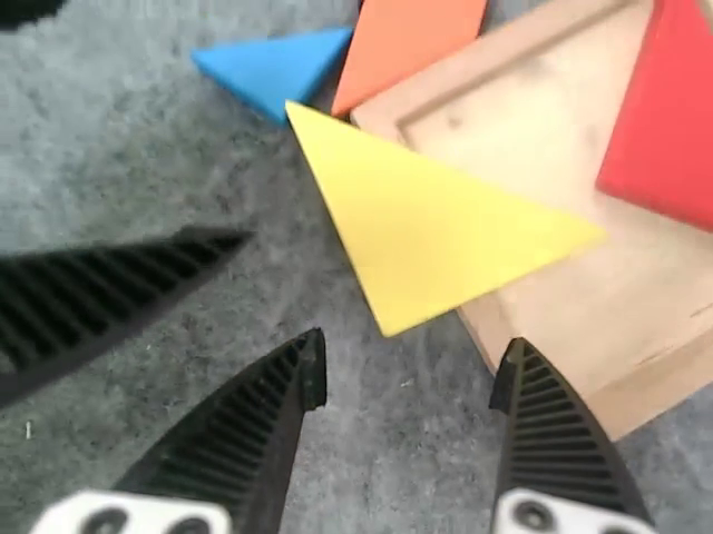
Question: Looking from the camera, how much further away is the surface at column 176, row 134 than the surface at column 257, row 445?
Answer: 63 millimeters

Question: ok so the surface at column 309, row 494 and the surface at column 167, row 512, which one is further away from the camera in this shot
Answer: the surface at column 309, row 494

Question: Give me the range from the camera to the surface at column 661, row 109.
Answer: 157 millimeters

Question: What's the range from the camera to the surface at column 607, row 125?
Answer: 159 millimeters

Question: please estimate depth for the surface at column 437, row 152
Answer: 156 millimeters

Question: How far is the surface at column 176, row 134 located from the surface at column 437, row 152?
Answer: 80 millimeters

